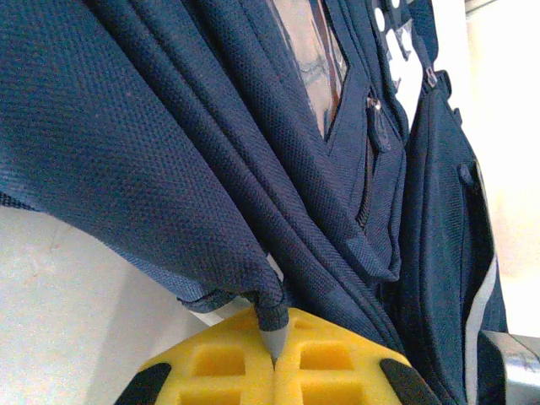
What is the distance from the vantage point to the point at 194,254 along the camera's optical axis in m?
0.07

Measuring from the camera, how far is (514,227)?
1.725 ft

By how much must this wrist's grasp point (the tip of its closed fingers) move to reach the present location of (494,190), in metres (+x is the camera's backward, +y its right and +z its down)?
(-0.451, 0.370, -0.052)

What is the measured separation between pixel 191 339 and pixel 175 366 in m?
0.01

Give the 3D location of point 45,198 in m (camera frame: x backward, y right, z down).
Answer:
(-0.062, -0.042, 0.000)

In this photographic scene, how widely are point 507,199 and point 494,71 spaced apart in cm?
21.4

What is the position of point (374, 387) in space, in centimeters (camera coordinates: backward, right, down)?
(-5.6, 1.8, 3.2)

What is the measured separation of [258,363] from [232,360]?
1.0cm

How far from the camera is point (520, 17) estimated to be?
20.56 inches

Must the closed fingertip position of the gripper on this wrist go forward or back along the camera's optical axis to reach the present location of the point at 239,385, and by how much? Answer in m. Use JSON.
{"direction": "back", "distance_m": 0.035}

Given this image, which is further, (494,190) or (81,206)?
(494,190)

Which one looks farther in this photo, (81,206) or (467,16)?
(467,16)

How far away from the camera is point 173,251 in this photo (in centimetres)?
6.8

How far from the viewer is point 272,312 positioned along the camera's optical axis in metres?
0.07

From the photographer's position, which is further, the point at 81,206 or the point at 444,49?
the point at 444,49

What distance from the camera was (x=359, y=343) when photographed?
70 mm

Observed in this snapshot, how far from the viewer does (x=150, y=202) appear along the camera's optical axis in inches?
2.51

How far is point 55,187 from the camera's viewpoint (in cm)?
6.1

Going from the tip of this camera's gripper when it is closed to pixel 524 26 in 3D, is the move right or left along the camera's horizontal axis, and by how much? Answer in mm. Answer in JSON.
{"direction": "right", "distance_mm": 398}

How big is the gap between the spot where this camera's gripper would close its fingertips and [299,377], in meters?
0.04

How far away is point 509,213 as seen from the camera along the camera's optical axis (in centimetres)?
53.1

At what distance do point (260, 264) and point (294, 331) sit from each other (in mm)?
18

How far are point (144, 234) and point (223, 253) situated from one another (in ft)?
0.05

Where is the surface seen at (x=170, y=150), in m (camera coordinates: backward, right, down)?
(-0.067, -0.020, -0.010)

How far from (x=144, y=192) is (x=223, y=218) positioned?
17mm
